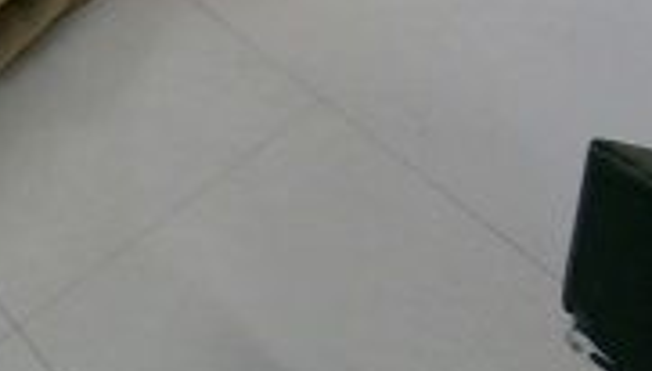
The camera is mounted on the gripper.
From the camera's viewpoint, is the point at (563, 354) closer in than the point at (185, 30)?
yes
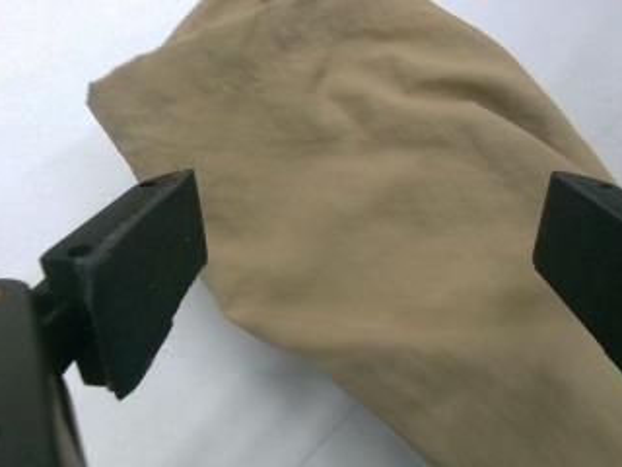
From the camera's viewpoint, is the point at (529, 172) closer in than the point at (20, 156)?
yes
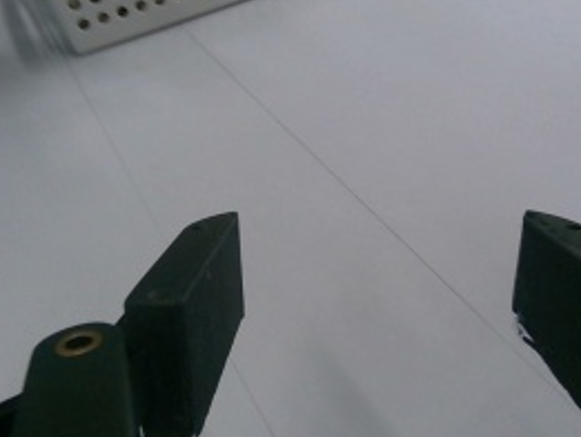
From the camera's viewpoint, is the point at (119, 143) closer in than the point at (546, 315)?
no
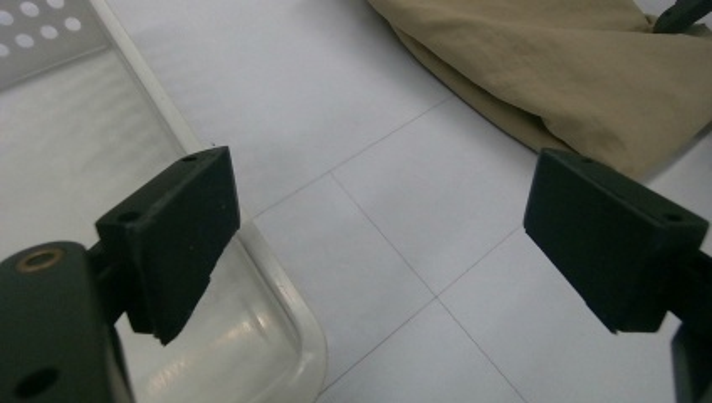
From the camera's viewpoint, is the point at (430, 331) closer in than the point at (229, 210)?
no
